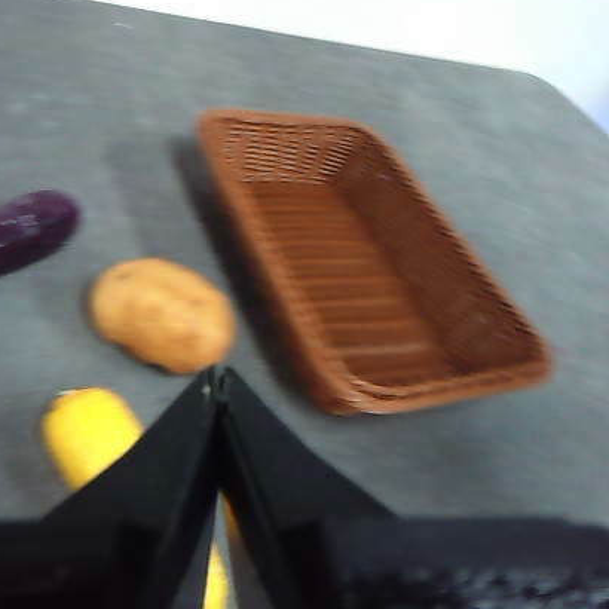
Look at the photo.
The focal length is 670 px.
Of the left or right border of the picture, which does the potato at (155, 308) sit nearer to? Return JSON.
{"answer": "left"}

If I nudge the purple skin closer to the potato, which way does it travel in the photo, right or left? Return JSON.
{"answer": "right"}

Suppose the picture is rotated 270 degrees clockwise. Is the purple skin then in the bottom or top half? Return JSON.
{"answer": "bottom"}

